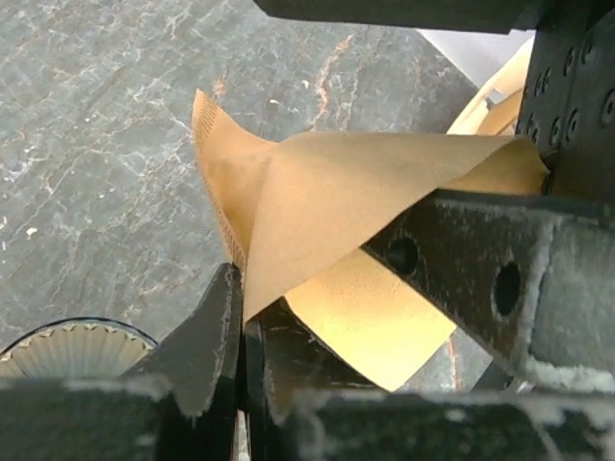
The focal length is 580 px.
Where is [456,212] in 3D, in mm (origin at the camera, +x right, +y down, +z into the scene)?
(25, -3, 99)

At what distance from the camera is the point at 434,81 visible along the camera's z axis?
0.678m

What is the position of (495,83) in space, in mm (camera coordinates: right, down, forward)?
(187, -149, 592)

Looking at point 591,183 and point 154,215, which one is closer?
point 591,183

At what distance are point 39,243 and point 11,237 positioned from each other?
2.2cm

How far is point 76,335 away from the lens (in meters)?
0.290

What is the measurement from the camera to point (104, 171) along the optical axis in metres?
0.487

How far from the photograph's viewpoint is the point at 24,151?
467mm

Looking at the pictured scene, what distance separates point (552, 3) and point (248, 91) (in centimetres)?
45.9

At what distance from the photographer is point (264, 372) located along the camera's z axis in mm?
81

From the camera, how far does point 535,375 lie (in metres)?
0.076

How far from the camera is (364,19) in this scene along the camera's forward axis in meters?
0.160

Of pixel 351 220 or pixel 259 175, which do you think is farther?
pixel 259 175

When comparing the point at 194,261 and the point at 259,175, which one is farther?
the point at 194,261

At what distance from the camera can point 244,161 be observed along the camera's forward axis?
15.5 centimetres

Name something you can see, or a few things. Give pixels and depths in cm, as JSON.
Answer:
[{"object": "light-brown coffee filter", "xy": [319, 197], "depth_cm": 12.8}]

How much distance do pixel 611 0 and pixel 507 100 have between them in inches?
20.14

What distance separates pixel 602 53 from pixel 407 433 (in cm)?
9.6
